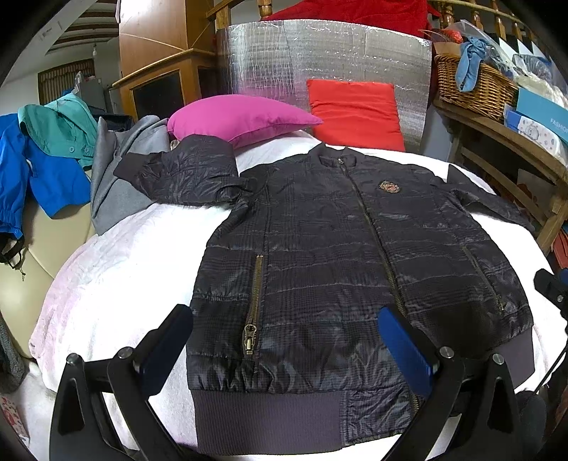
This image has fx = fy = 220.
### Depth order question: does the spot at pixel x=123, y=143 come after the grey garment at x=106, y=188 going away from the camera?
Yes.

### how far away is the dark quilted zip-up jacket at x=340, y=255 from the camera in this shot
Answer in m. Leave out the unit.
0.283

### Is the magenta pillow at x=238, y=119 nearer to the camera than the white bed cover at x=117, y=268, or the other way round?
white bed cover

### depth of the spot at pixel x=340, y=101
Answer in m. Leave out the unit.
0.751

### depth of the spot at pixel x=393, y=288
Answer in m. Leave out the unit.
0.234

